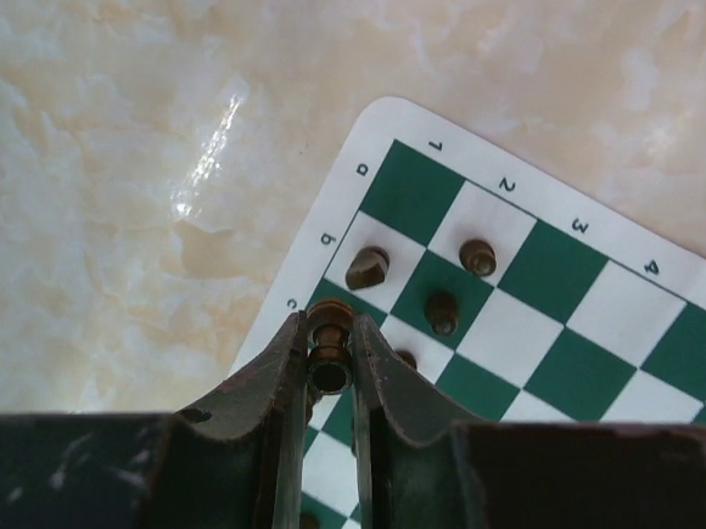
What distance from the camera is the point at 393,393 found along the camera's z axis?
0.086 metres

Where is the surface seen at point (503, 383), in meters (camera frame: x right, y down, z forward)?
(0.073, 0.058, 0.233)

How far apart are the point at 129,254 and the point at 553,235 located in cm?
21.0

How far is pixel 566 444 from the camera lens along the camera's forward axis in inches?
1.31

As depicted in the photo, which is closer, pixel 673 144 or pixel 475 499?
pixel 475 499

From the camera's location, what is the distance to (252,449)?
4.2cm

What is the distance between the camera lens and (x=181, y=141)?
0.762 feet

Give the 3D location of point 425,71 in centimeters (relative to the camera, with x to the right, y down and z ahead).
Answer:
(3.2, -8.7, 21.2)

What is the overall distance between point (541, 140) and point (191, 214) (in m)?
0.170

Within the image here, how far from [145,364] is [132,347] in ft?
0.039

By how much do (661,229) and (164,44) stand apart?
245mm

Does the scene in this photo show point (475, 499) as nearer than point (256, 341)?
Yes

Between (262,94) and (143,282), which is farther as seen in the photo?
(143,282)

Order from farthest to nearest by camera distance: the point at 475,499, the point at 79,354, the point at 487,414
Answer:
the point at 79,354 > the point at 487,414 > the point at 475,499

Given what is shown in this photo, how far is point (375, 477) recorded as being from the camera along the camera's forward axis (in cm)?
6.6

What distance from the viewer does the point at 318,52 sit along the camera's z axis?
0.216 meters

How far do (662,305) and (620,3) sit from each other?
0.132 metres

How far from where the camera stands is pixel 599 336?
0.730ft

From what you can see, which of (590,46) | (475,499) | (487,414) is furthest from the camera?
(487,414)

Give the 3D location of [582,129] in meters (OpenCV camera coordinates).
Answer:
(0.100, -0.059, 0.208)

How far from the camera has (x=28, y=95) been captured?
23.8 cm

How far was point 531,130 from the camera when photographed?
211mm

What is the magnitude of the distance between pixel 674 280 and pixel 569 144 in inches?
3.04
